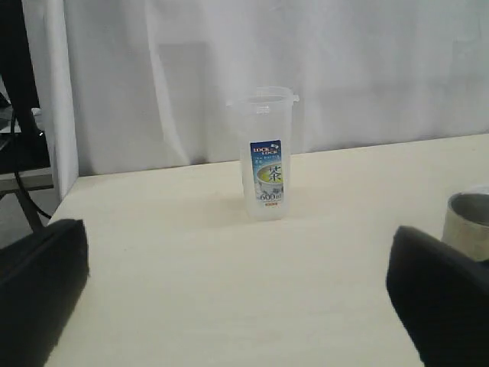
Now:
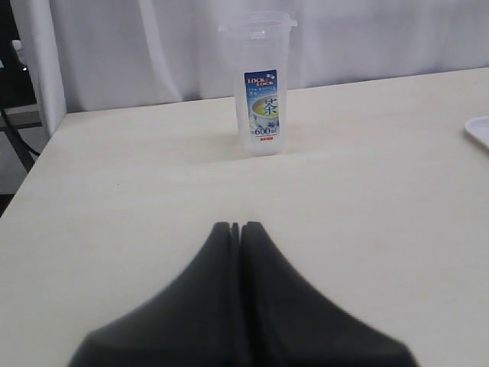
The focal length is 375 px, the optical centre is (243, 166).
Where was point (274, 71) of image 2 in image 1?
[278, 141]
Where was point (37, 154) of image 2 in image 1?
[48, 216]
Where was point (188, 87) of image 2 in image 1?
[196, 152]
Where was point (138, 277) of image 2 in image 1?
[143, 350]
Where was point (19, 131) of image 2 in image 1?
[30, 193]
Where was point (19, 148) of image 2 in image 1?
[28, 210]
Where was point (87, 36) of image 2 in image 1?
[103, 106]
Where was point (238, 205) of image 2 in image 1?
[244, 272]
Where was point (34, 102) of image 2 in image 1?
[48, 166]
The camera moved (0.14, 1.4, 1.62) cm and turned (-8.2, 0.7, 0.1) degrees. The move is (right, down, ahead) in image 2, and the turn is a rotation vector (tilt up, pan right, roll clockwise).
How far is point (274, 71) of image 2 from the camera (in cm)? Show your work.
In image 1: (278, 141)
Lens distortion: small
Without the rotation = (278, 141) rotated by (8.2, -0.7, -0.1) degrees = (274, 86)
Disparity in y = 86 - 71 = 15 px
Pixels from centre = 86 - 166 = -80 px
Depth = (focal length * move down - pixels from centre * move ahead) / disparity = (375 * 1.4 - (-80) * 1.62) / 15 = (525 - (-129.6)) / 15 = 654.6 / 15 = 43.6 cm
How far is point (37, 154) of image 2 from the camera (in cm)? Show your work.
In image 1: (48, 216)
Lens distortion: small
Without the rotation = (48, 216) rotated by (8.2, -0.7, -0.1) degrees = (44, 163)
Disparity in y = 163 - 154 = 9 px, too small to triangulate
Depth ~ 66.6 cm
